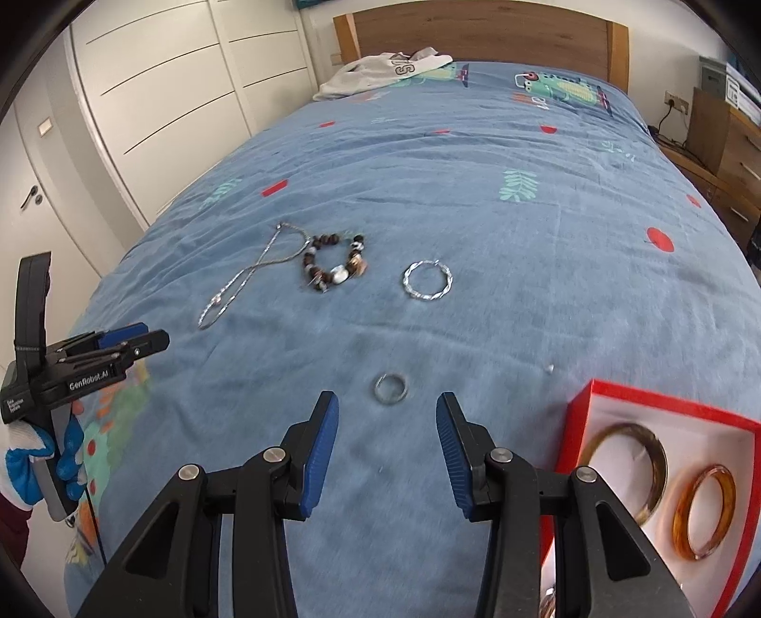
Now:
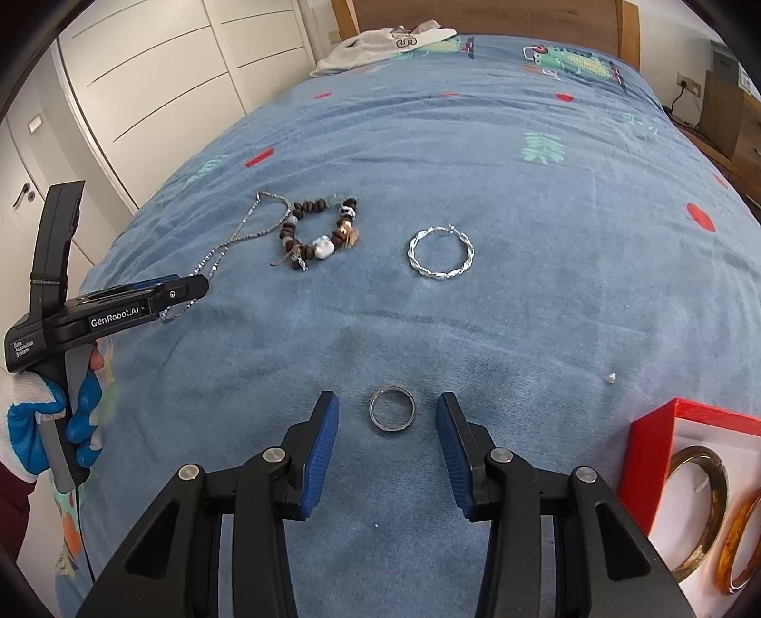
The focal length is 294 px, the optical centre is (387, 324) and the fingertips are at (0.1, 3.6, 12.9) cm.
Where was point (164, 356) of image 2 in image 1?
[202, 357]
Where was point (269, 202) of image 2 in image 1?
[289, 232]
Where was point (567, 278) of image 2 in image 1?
[522, 298]
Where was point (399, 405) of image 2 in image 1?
[396, 385]
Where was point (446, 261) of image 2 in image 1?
[431, 287]
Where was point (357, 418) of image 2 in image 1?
[365, 395]
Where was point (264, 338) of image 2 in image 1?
[295, 341]
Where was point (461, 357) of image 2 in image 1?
[439, 352]
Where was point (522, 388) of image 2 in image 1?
[482, 373]
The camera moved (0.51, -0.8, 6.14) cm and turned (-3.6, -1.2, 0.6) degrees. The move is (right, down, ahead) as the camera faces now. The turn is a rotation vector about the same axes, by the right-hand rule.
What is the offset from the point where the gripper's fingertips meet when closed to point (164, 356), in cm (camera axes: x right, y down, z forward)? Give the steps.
Same point in image 1: (202, 357)
Lens distortion: too large to triangulate
Depth by eye: about 17.6 cm
Right of the camera: about -17.1 cm
Down from the camera: about 2.5 cm
From the fingertips = (right, down, depth) - fingertips = (-17.1, 2.5, 17.6) - (0.1, 3.6, 12.9) = (-17.2, -1.1, 4.7) cm
Between the fingers? no
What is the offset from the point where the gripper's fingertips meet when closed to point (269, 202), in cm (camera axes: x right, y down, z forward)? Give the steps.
Same point in image 1: (289, 232)
Lens distortion: too large to triangulate
Depth by eye: about 24.4 cm
Right of the camera: about -11.1 cm
Down from the camera: about -11.4 cm
From the fingertips = (right, down, depth) - fingertips = (-11.1, -11.4, 24.4) - (0.1, 3.6, 12.9) = (-11.2, -15.0, 11.5) cm
Between the fingers? no
